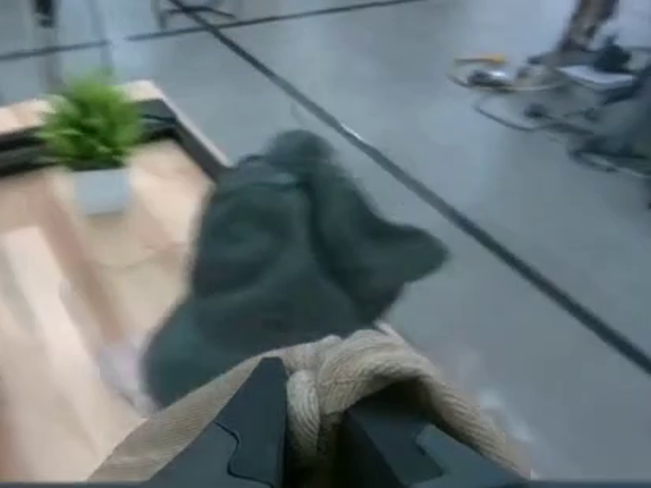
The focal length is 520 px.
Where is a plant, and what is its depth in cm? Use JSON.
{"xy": [91, 132], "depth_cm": 52.8}
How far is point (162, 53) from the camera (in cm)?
286.4
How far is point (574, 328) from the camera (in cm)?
171.0
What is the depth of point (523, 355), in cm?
161.2
